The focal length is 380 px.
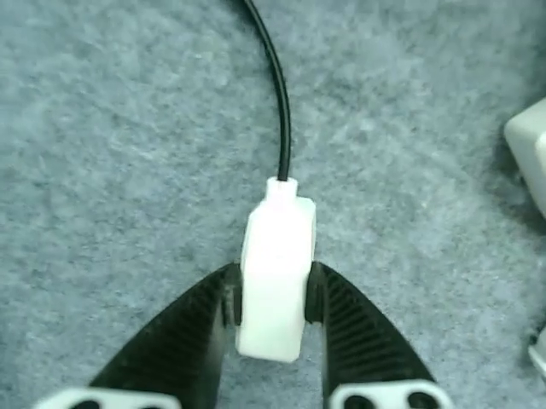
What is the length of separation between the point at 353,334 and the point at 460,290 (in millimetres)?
74

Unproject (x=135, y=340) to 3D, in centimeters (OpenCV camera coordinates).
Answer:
(-3.4, 3.1, 8.9)

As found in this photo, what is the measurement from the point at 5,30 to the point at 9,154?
3.9cm

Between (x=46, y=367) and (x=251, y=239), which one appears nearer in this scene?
(x=251, y=239)

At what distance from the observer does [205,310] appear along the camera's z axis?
0.330ft

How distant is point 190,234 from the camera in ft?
0.459

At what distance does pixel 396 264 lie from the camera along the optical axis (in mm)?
144

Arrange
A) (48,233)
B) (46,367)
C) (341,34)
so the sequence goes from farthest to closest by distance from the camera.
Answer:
1. (46,367)
2. (48,233)
3. (341,34)

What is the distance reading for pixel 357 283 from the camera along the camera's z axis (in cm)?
14.7

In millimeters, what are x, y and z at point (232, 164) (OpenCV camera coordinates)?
(-17, -14, 130)

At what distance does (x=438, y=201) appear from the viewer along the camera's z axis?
135 millimetres

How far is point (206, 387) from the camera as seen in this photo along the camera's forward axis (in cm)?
8.3

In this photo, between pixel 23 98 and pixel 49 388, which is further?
pixel 49 388

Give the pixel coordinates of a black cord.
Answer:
[283,112]

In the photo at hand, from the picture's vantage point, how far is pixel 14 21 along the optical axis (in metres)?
0.114

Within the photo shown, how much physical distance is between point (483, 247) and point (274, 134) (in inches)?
3.41

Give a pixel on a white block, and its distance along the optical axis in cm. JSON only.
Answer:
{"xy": [275, 247], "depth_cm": 12.0}

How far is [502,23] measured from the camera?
0.115 metres

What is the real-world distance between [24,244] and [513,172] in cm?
17.5
